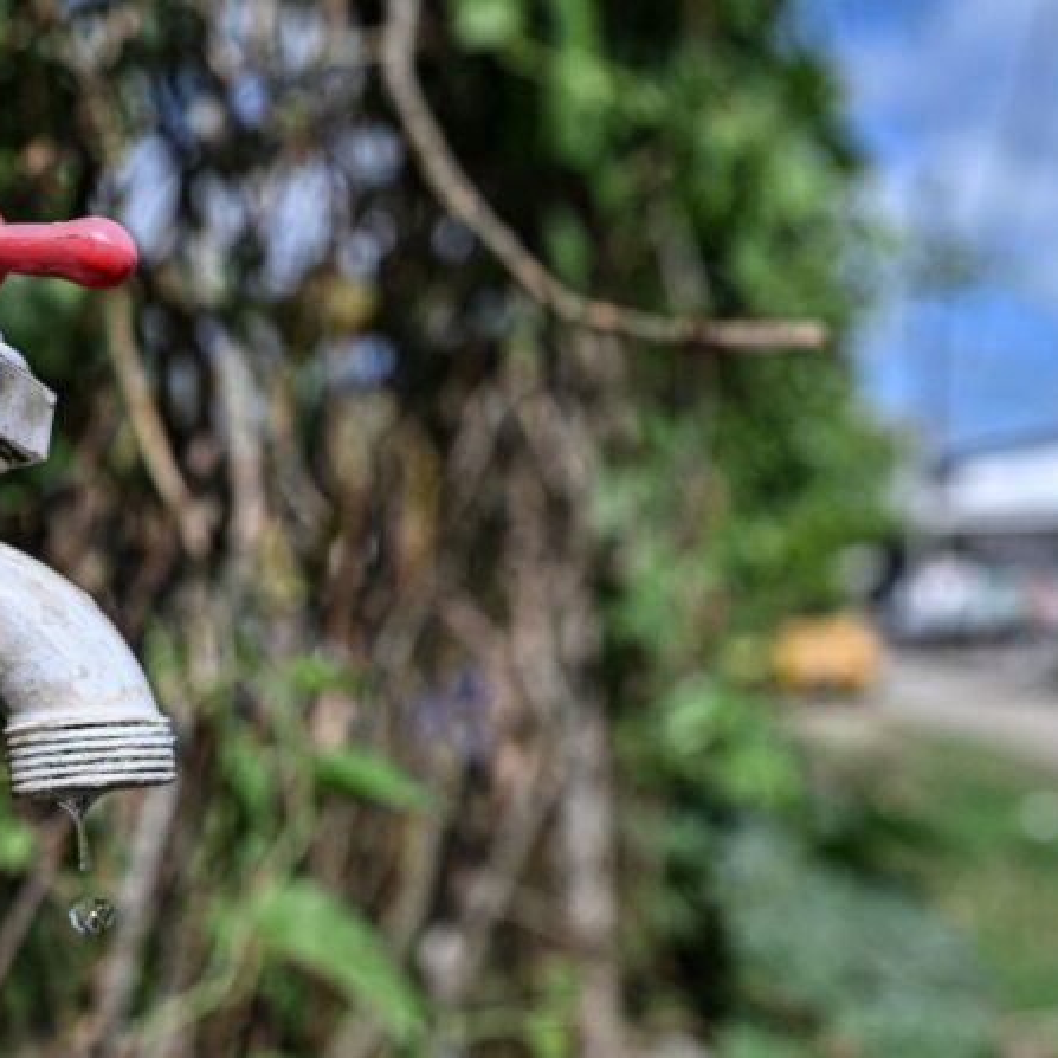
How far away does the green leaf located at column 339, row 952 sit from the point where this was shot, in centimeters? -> 71.1 centimeters
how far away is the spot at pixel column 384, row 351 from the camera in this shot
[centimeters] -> 98.1 centimeters
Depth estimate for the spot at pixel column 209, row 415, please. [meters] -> 0.740 meters
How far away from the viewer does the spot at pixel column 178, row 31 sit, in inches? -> 27.5 inches
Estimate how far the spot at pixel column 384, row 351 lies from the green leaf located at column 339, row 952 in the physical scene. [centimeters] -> 34.3 centimeters
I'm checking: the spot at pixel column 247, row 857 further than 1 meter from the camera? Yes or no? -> No
